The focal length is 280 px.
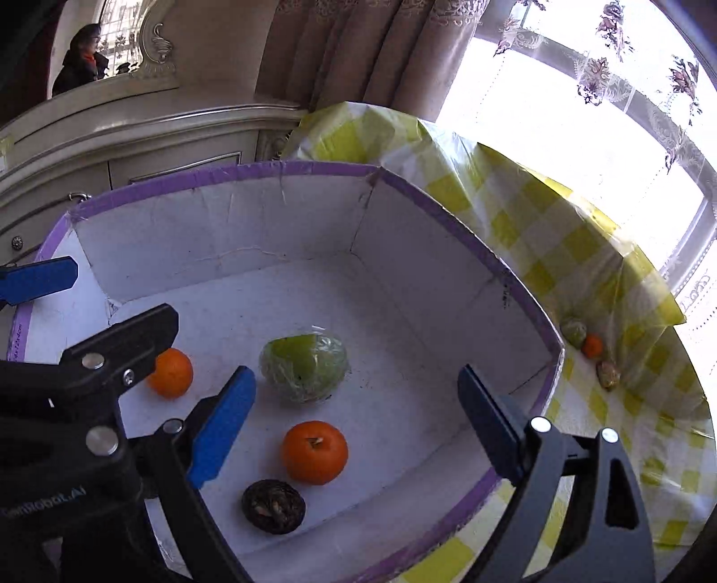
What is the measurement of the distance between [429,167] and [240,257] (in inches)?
9.50

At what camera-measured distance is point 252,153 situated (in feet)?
1.505

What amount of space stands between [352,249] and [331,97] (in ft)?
1.029

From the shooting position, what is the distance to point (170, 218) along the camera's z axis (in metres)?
0.185

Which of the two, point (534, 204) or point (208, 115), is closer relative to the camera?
point (208, 115)

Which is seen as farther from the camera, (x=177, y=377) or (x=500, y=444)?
(x=177, y=377)

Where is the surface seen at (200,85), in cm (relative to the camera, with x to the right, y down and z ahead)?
(-45.1, -60.5, 52.7)

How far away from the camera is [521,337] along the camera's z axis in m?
0.188

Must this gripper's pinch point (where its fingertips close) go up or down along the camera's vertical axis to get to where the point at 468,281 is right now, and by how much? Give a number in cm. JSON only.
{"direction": "up", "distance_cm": 4.9}

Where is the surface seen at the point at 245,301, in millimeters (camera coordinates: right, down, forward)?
(-108, 5, 253)

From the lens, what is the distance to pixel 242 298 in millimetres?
253

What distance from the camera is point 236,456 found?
0.160m

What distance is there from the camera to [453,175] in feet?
1.056

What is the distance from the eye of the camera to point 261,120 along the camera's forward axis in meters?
0.395

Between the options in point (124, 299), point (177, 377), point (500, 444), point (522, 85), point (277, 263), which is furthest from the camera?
point (522, 85)

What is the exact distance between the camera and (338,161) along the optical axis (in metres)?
0.257

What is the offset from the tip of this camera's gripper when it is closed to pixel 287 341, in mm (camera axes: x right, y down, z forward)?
(-46, -7, 44)

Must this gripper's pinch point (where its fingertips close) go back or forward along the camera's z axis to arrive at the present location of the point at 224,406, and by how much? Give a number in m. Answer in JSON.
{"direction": "back", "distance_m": 0.048}

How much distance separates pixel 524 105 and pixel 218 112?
1.829 ft

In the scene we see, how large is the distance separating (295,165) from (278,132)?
12.28 inches

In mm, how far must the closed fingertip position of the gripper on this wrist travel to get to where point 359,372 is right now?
112

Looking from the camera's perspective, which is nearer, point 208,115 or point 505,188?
point 208,115

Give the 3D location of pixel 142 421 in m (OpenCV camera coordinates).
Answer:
(-0.165, 0.096, 0.148)

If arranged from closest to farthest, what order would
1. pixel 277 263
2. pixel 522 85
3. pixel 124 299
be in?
pixel 124 299, pixel 277 263, pixel 522 85

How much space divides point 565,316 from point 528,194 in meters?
0.229

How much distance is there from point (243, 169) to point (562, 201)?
1.558 feet

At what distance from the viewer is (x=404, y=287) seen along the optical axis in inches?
11.31
